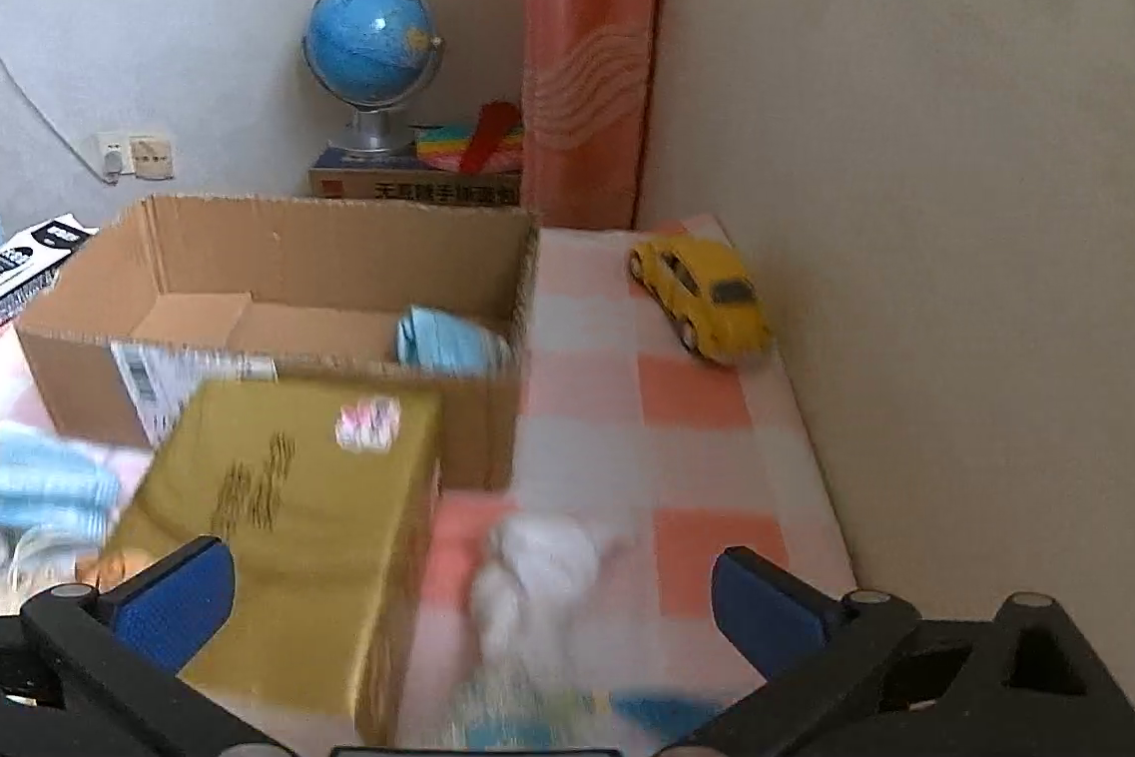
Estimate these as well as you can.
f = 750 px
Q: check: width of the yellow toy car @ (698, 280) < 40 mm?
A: No
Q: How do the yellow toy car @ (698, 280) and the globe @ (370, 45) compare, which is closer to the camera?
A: The yellow toy car
